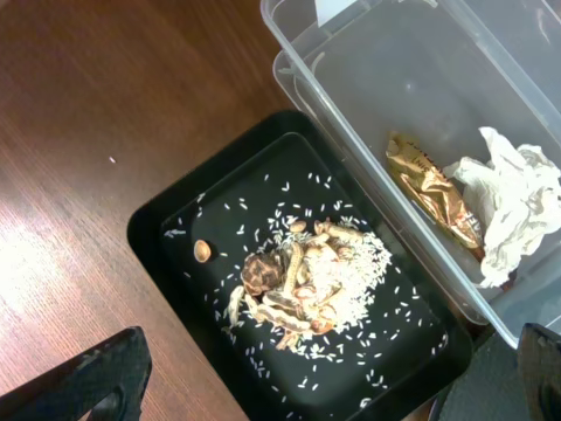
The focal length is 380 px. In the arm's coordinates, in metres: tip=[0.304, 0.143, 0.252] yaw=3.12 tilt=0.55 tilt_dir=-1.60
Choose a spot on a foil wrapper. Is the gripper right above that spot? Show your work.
Foil wrapper: pixel (422, 181)
Spot straight below the gripper: (335, 275)
Gap right in the image ≈ 0.076 m
Gap up in the image ≈ 0.083 m
Image right, in the arm's axes = (cos(yaw), sin(yaw)) = (cos(3.12), sin(3.12)) = (-1.000, 0.022)
Image up, in the arm's axes = (-sin(yaw), cos(yaw)) = (-0.022, -1.000)
Move = gap right × image right + gap up × image up = 0.076 × (-1.000, 0.022) + 0.083 × (-0.022, -1.000) = (-0.078, -0.081) m
Goal = tip + move = (0.304, 0.143) + (-0.078, -0.081) = (0.226, 0.062) m
Distance to move = √((-0.078)² + (-0.081)²) = 0.112 m
Lined up (within 0.02 m)? 0.112 ≥ 0.02, so no
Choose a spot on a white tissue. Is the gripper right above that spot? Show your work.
White tissue: pixel (524, 208)
Spot straight below the gripper: (335, 275)
Gap right in the image ≈ 0.156 m
Gap up in the image ≈ 0.057 m
Image right, in the arm's axes = (cos(yaw), sin(yaw)) = (cos(3.12), sin(3.12)) = (-1.000, 0.022)
Image up, in the arm's axes = (-sin(yaw), cos(yaw)) = (-0.022, -1.000)
Move = gap right × image right + gap up × image up = 0.156 × (-1.000, 0.022) + 0.057 × (-0.022, -1.000) = (-0.157, -0.054) m
Goal = tip + move = (0.304, 0.143) + (-0.157, -0.054) = (0.147, 0.089) m
Distance to move = √((-0.157)² + (-0.054)²) = 0.166 m
Lined up (within 0.02 m)? 0.166 ≥ 0.02, so no
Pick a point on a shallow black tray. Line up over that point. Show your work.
Shallow black tray: pixel (271, 158)
Spot straight below the gripper: (335, 275)
Gap right in the image ≈ -0.061 m
Gap up in the image ≈ 0.109 m
Image right, in the arm's axes = (cos(yaw), sin(yaw)) = (cos(3.12), sin(3.12)) = (-1.000, 0.022)
Image up, in the arm's axes = (-sin(yaw), cos(yaw)) = (-0.022, -1.000)
Move = gap right × image right + gap up × image up = -0.061 × (-1.000, 0.022) + 0.109 × (-0.022, -1.000) = (0.059, -0.110) m
Goal = tip + move = (0.304, 0.143) + (0.059, -0.110) = (0.363, 0.033) m
Distance to move = √(0.059² + (-0.110)²) = 0.125 m
Already lined up (within 0.02 m)? 0.125 ≥ 0.02, so no
